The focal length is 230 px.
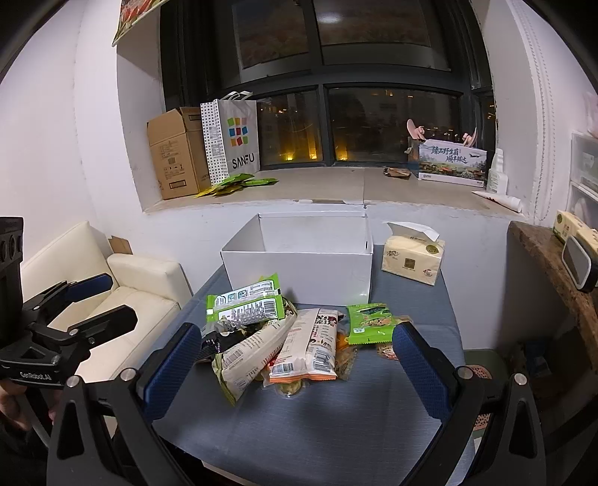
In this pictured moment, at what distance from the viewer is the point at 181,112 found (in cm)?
69.2

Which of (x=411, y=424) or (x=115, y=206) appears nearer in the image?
(x=411, y=424)

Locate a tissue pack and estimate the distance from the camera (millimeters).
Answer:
(411,258), 439 millimeters

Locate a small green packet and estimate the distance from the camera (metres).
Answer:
[370, 323], 0.316 metres

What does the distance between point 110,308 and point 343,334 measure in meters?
1.162

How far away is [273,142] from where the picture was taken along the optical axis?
1088mm

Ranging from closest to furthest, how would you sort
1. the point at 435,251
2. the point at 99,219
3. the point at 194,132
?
the point at 435,251
the point at 194,132
the point at 99,219

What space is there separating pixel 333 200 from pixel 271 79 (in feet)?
2.643

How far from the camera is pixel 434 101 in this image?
0.722 metres

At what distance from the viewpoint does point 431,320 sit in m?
0.359

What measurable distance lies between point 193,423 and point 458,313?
821 millimetres

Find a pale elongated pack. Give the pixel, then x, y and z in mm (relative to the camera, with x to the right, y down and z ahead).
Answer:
(310, 348), at (19, 103, 250)

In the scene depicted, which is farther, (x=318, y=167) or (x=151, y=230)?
(x=318, y=167)

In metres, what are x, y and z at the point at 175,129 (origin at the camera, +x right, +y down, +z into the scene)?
(-0.480, -0.519, 0.731)

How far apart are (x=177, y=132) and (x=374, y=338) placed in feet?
3.143

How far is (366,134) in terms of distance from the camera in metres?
0.926

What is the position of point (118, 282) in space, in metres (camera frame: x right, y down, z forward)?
(-1.043, 0.139, 1.067)

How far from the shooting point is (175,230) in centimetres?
82.8

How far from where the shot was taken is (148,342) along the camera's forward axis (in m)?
0.738

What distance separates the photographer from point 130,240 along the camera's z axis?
0.980 metres
